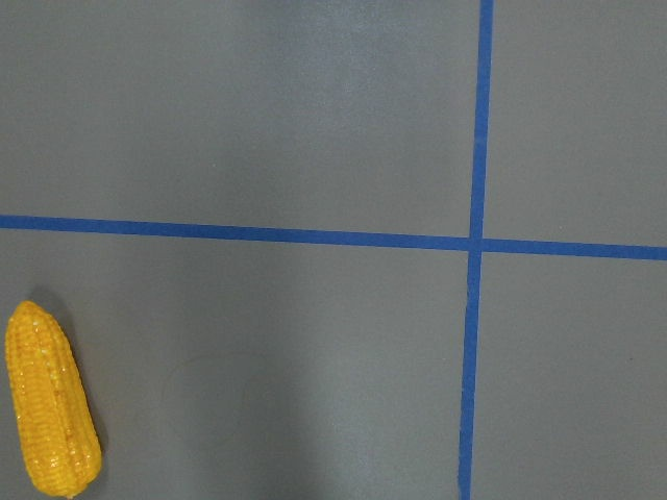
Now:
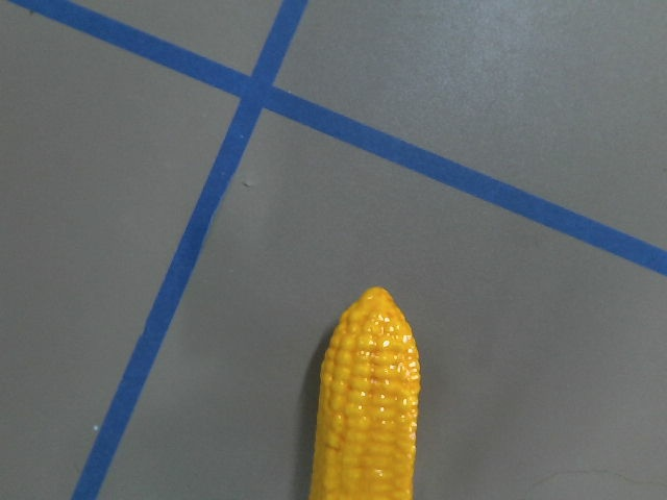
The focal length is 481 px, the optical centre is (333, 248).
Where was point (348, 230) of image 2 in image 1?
[19, 275]
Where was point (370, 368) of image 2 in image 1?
[17, 343]
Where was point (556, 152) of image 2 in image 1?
[114, 193]
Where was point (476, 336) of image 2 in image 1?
[108, 307]
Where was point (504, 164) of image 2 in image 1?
[89, 209]
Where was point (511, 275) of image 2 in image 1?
[114, 267]
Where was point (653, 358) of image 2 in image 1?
[208, 285]
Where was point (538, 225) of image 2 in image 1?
[119, 235]
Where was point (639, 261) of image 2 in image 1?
[180, 235]
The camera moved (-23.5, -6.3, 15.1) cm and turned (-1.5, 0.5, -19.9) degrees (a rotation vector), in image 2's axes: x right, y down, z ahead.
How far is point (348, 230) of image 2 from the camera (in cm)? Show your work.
Match in image 1: (19, 275)
Lens distortion: small
Corrected for the turn = (19, 275) rotated by (1.5, -0.5, 19.9) degrees = (24, 153)
Shift in x = 24 - 348 = -324 px
Pixels from centre = 24 - 333 = -309 px
Depth = (focal length * move right - pixels from centre * move ahead) / shift = (481 * (-23.5) - (-309) * 15.1) / (-324) = (-11303.5 - (-4665.9)) / (-324) = -6637.6 / (-324) = 20.5 cm
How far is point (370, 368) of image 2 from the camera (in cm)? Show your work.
Match in image 1: (17, 343)
Lens distortion: small
Corrected for the turn = (17, 343) rotated by (1.5, -0.5, 19.9) degrees = (0, 217)
Shift in x = 0 - 370 = -370 px
Pixels from centre = 0 - 333 = -333 px
Depth = (focal length * move right - pixels from centre * move ahead) / shift = (481 * (-23.5) - (-333) * 15.1) / (-370) = (-11303.5 - (-5028.3)) / (-370) = -6275.2 / (-370) = 17.0 cm
